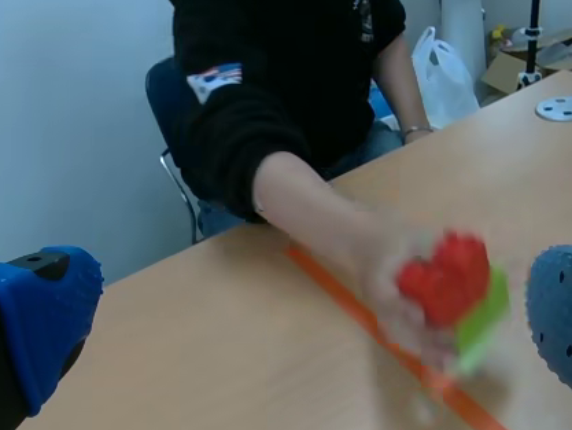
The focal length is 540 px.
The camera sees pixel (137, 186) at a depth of one hundred seventeen centimetres.
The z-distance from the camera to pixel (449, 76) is two hundred twenty-six centimetres.
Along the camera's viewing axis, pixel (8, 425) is nine centimetres out.
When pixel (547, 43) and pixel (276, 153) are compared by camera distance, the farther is pixel (547, 43).
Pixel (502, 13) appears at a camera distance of three hundred centimetres.
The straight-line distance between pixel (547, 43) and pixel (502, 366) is two hundred sixty-three centimetres.
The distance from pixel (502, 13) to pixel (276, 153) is two hundred eighty-four centimetres.
